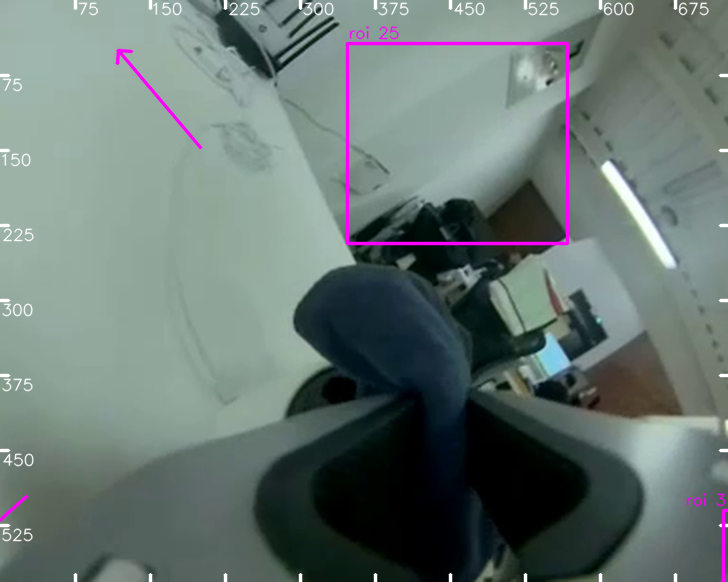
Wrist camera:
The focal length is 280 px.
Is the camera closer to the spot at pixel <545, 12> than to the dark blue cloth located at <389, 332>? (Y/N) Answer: N
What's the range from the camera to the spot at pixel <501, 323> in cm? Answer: 136.9 cm
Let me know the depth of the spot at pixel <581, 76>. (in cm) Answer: 114.8 cm
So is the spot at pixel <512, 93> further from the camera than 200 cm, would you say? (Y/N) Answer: N
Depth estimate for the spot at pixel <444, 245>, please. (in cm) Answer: 179.6 cm
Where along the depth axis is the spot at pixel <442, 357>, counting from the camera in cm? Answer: 9.5 cm
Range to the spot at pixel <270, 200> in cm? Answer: 40.6 cm
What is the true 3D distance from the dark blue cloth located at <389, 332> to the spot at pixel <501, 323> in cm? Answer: 146.0 cm
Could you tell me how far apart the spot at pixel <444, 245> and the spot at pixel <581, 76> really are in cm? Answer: 146.9 cm
